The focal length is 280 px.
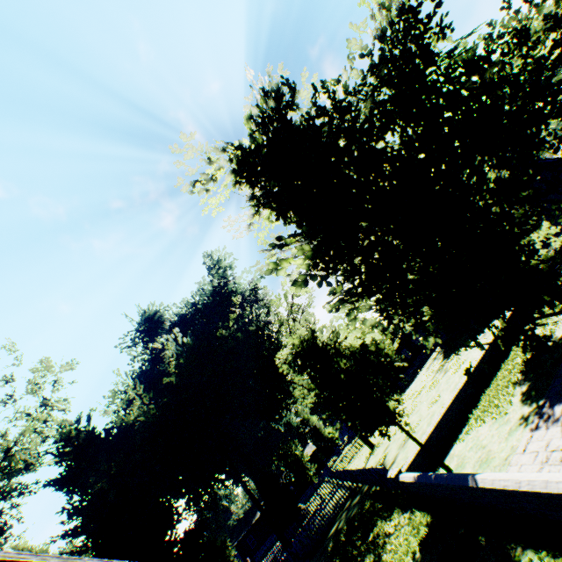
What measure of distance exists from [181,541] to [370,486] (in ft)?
66.8

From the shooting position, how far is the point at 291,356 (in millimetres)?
12219

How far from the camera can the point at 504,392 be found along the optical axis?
35.2 ft

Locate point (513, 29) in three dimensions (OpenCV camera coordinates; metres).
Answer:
(2.63, -2.85, 3.18)

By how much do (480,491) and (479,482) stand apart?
14.0 inches

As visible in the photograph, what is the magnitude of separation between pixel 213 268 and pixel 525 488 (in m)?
42.9

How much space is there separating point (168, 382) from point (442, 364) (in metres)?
32.9

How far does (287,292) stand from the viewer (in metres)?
30.9

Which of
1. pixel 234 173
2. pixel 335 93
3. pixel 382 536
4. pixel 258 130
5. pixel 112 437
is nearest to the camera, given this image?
pixel 335 93

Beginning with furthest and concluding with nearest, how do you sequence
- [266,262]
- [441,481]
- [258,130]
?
[441,481] > [266,262] > [258,130]

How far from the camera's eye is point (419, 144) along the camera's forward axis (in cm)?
356

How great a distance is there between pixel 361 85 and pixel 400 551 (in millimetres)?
12602

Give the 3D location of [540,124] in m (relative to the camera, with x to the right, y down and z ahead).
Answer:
(2.89, -1.74, 3.13)

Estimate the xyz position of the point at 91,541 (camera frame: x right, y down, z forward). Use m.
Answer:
(-16.75, 23.05, 24.88)

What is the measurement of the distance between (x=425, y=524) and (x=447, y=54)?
11806 mm

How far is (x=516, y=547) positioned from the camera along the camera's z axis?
5.32m

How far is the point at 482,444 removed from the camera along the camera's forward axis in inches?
367

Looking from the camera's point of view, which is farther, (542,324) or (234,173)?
(234,173)

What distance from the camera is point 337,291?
190 inches

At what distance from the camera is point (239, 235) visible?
236 inches

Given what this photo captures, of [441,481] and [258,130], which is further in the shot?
[441,481]

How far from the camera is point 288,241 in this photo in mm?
4098

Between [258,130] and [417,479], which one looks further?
[417,479]
